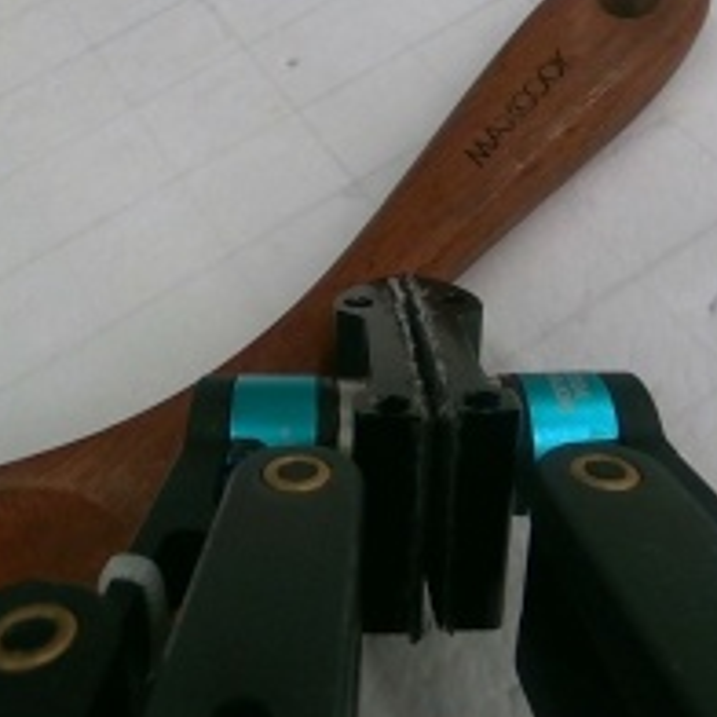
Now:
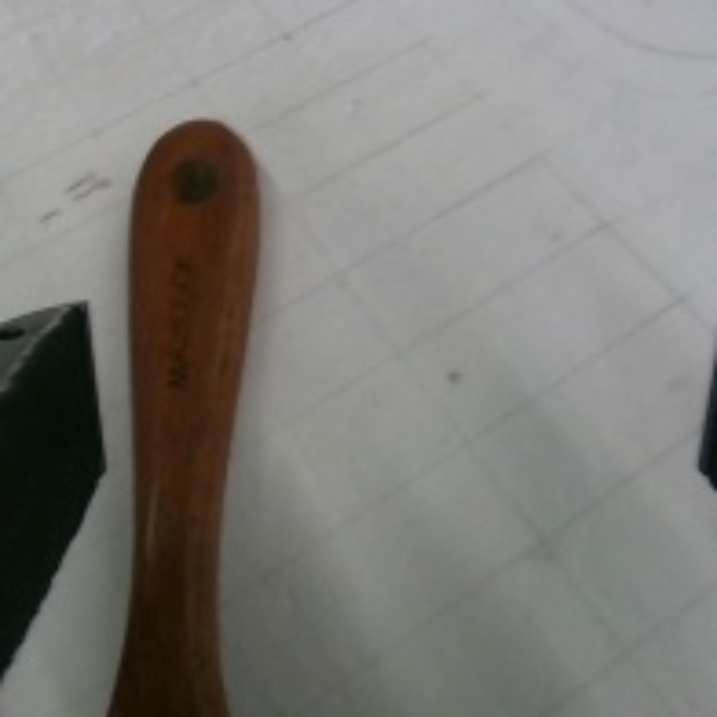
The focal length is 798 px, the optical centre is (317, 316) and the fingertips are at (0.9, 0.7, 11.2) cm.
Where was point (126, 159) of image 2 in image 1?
out of view
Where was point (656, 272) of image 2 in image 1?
out of view
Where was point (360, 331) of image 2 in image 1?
[211, 31]
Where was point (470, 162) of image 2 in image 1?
out of view
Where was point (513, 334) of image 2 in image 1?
[353, 25]
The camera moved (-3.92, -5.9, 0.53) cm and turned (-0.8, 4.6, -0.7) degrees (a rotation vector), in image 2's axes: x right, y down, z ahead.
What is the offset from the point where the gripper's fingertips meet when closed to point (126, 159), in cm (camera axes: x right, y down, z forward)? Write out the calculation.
In image 1: out of view, so can't triangulate
Depth ~ 16.4 cm
Right of the camera = (x - centre x) * depth / focal length = (126 - 317) * 16.4 / 798 = -3.9 cm
Down from the camera = (y - centre y) * depth / focal length = (159 - 316) * 16.4 / 798 = -3.2 cm
From the fingertips = (right, down, depth) - fingertips = (-3.9, -3.2, 16.4) - (0.9, 0.7, 11.2) = (-4.8, -3.9, 5.2) cm
Would closing now pinch that exact spot? no
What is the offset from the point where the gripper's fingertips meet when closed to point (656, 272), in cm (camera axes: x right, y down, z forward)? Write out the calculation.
In image 1: out of view, so can't triangulate
Depth ~ 14.4 cm
Right of the camera = (x - centre x) * depth / focal length = (656 - 317) * 14.4 / 798 = 6.1 cm
Down from the camera = (y - centre y) * depth / focal length = (272 - 316) * 14.4 / 798 = -0.8 cm
From the fingertips = (right, down, depth) - fingertips = (6.1, -0.8, 14.4) - (0.9, 0.7, 11.2) = (5.2, -1.5, 3.2) cm
Would closing now pinch that exact spot? no
